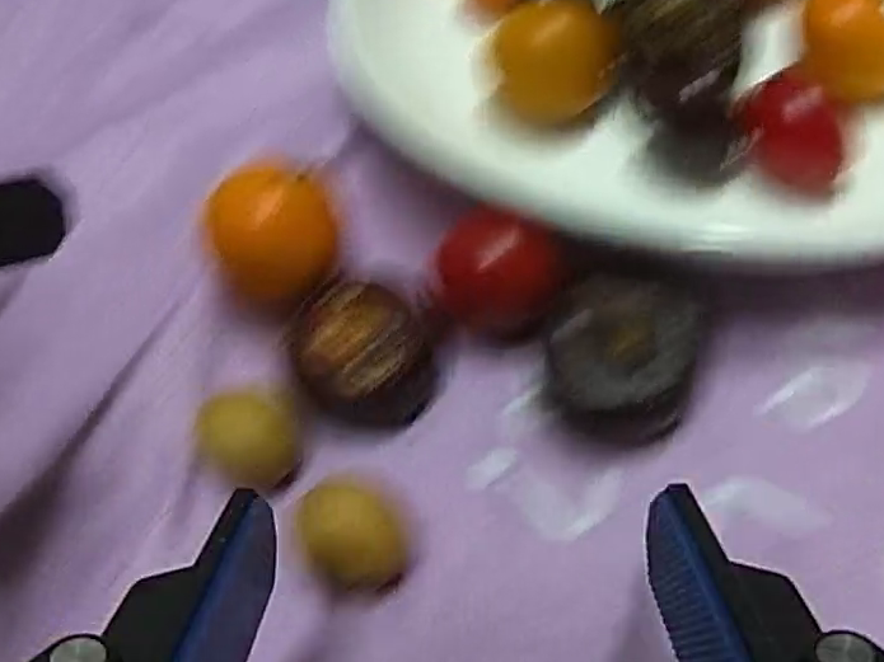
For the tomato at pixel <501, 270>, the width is 3.0 centimetres.
